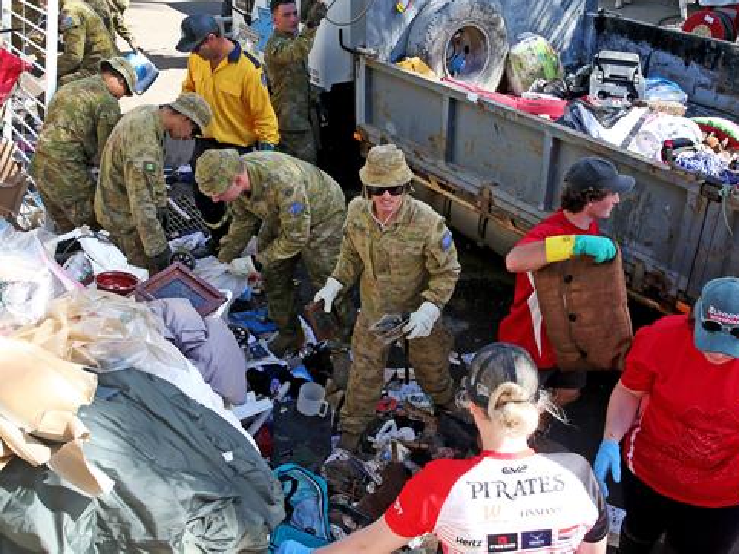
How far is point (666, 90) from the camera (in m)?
6.246
